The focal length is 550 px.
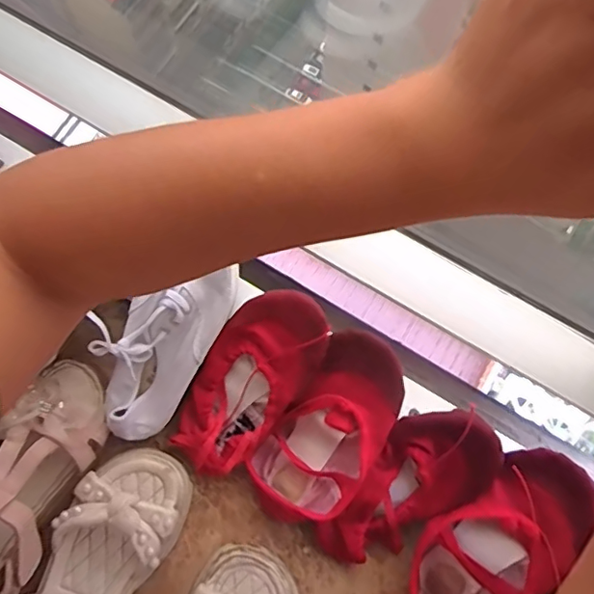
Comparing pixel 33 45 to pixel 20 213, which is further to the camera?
pixel 33 45

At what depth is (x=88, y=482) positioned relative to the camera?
16.85 inches

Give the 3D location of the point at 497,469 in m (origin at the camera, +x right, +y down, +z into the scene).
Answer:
(0.144, 0.124, 0.393)

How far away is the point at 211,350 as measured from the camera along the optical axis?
44.8 centimetres

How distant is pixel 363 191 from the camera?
20.0cm

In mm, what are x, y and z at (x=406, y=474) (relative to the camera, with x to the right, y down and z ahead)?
(87, 141, 433)

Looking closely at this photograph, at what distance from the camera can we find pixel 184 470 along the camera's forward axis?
465 mm

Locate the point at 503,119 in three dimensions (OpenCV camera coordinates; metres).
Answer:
(0.064, -0.055, 0.169)

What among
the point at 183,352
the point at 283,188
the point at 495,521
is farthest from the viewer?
the point at 183,352

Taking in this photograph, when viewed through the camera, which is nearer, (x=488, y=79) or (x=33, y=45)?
(x=488, y=79)

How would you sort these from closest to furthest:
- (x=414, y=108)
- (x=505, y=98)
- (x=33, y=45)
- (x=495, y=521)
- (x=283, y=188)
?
(x=505, y=98)
(x=414, y=108)
(x=283, y=188)
(x=495, y=521)
(x=33, y=45)

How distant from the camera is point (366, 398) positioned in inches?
16.59

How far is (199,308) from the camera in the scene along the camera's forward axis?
1.455 feet

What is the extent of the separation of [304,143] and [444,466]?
296 mm

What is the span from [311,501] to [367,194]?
12.39 inches

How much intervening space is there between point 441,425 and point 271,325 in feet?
0.486

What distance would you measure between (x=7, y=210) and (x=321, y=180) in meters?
0.143

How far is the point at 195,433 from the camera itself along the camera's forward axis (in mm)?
451

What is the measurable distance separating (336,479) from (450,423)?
104mm

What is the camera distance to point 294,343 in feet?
1.411

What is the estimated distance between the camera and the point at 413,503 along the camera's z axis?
0.428 meters

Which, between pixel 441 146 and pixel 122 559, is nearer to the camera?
pixel 441 146
